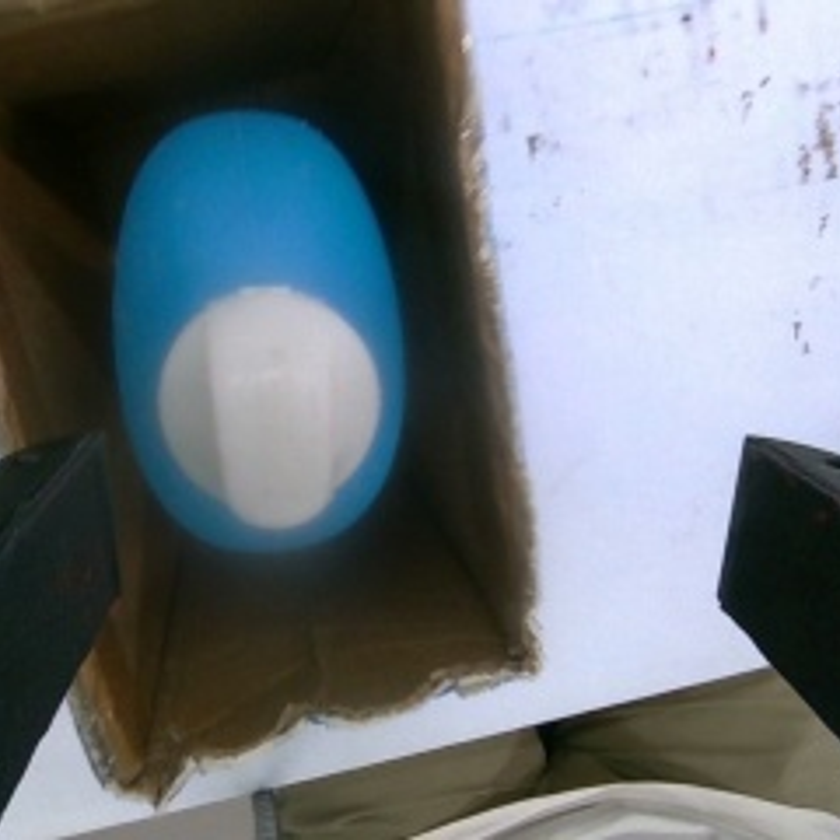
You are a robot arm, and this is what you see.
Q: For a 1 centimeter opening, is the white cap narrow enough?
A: No.
